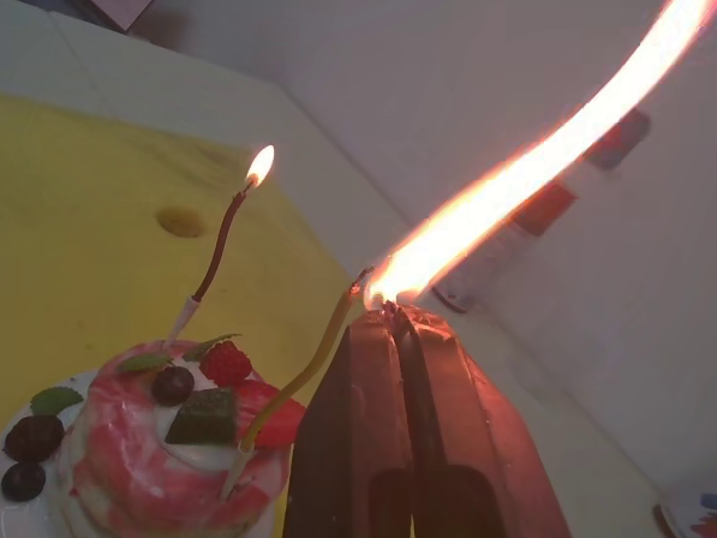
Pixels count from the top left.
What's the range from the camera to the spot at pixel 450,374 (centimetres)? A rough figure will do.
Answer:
7 centimetres.
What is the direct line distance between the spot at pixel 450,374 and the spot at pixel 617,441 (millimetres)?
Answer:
611 millimetres.
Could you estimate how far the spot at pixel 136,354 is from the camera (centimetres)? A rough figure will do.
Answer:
18 centimetres.
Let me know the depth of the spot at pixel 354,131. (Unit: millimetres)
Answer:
780 millimetres.
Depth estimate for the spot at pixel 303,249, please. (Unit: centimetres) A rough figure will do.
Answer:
45 centimetres.
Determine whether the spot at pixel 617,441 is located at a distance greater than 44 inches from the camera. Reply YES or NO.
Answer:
NO.
